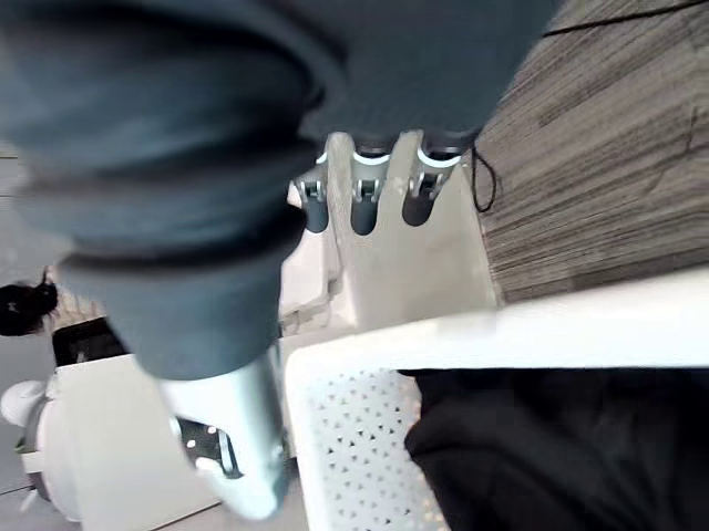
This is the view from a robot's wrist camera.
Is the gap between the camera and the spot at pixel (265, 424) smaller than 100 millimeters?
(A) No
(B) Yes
B
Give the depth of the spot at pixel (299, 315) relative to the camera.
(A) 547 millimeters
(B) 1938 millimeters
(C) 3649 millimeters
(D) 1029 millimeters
A
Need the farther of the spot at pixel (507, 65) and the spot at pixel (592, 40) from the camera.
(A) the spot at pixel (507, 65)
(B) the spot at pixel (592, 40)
B
